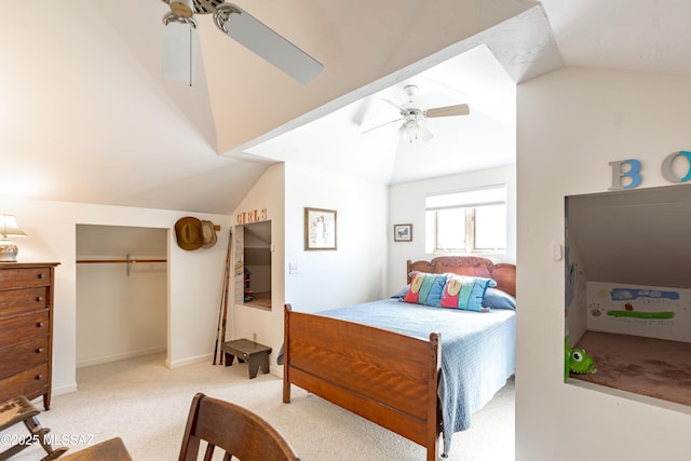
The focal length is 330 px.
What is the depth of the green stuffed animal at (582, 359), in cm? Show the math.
Edges: (568, 365), (595, 365)
True size: about 12.6 cm
Size in pixels = 595 - 568 = 27 px
Depth = focal length * true size / size in pixels = 330 * 12.6 / 27 = 154.0 cm
